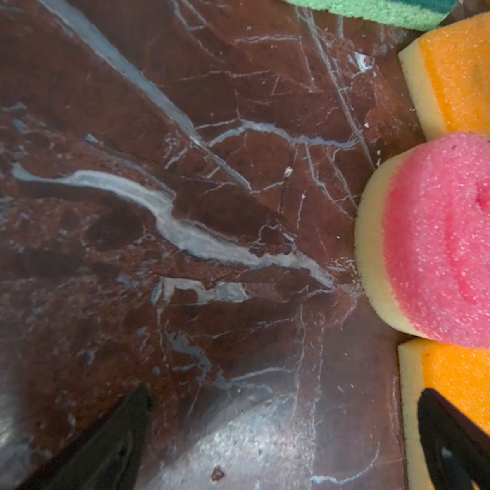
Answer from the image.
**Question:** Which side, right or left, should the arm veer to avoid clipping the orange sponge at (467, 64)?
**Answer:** Left.

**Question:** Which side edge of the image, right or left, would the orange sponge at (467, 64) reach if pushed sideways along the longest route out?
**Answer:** Left.

